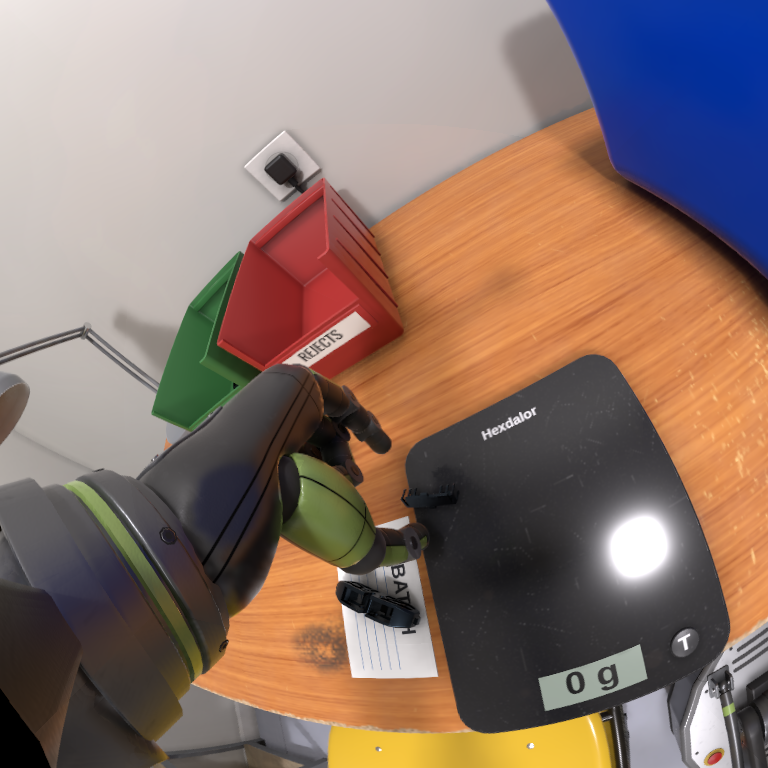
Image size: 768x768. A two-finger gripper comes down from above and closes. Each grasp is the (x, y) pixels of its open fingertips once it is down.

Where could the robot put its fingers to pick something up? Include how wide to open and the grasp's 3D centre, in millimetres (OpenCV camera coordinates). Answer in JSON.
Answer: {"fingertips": [[371, 626], [386, 579]], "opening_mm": 40, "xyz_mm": [-4, 164, 211]}

